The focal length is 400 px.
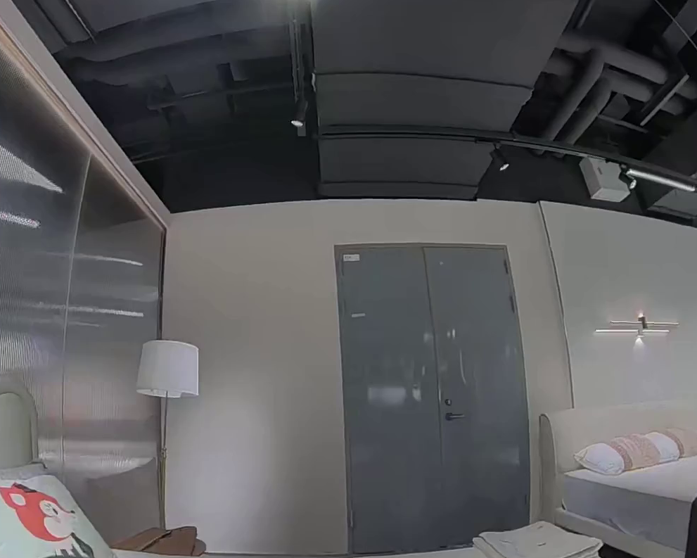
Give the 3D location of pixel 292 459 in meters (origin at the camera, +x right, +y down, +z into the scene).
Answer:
(-0.383, 1.255, 2.580)

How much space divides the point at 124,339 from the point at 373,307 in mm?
1792

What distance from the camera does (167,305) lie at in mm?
2945

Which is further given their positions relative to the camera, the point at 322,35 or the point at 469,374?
the point at 469,374

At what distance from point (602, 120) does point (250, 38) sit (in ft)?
11.508

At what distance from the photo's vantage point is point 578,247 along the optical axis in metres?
3.360

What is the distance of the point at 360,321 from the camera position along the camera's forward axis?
2.994 meters

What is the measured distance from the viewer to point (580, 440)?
251.2cm

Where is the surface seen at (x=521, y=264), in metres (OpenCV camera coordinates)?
(1.468, -0.182, 3.267)

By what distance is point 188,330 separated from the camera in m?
2.876

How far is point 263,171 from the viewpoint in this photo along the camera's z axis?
3444 millimetres

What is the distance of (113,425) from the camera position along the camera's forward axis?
6.236 feet

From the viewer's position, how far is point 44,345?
1.422 meters

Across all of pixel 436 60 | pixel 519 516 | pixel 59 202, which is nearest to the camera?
pixel 59 202

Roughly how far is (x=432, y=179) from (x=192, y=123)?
88.88 inches

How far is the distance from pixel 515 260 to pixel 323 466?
230.1cm

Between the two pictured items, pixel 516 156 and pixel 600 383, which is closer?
pixel 600 383

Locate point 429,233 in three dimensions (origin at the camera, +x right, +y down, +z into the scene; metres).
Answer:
(0.665, -0.391, 3.301)

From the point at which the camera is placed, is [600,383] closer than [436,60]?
No

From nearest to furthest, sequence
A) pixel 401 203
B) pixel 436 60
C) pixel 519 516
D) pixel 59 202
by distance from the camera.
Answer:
pixel 59 202
pixel 436 60
pixel 519 516
pixel 401 203

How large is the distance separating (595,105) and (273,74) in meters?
2.770

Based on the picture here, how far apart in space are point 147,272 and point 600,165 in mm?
4244

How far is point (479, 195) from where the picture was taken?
349.3cm
